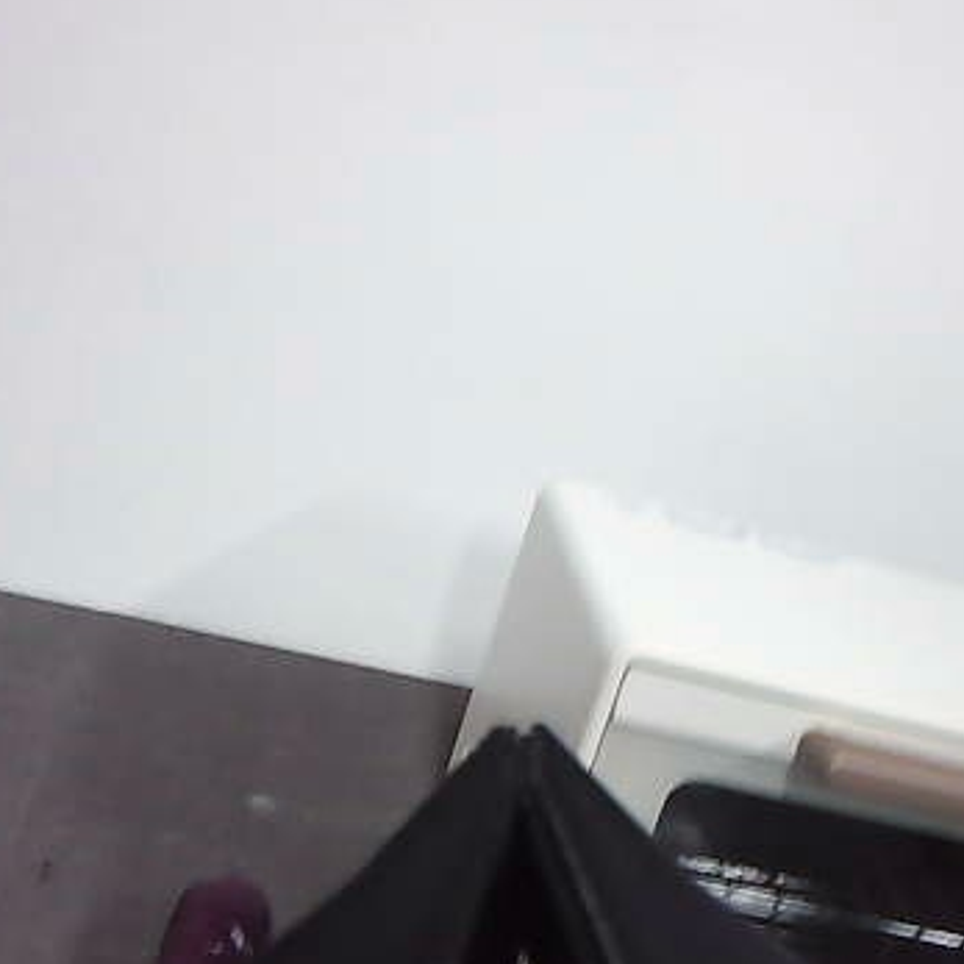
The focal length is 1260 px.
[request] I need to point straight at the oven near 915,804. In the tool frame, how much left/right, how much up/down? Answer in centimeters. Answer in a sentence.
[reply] To center the oven near 915,804 on the tool axis, the gripper moves 14.3 cm to the right and 18.8 cm down.
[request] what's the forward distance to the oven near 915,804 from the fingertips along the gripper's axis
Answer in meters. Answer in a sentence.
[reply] The fingertips would come level with the oven near 915,804 after a forward move of 0.287 m.
